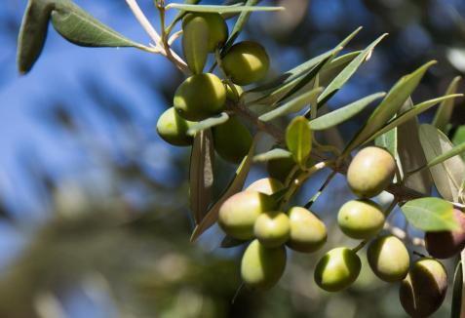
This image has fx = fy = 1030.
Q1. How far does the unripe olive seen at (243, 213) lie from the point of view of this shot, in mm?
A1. The depth is 365 mm.

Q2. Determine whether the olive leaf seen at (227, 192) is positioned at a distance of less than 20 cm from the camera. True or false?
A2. False

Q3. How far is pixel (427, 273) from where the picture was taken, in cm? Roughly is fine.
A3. That's 39 cm.

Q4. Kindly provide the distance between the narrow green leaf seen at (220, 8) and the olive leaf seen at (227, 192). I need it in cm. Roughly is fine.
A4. 7 cm or so.

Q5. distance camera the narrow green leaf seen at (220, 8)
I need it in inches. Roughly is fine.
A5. The camera is 15 in from the narrow green leaf seen at (220, 8).

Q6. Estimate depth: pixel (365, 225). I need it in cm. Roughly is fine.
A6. I'd estimate 37 cm.

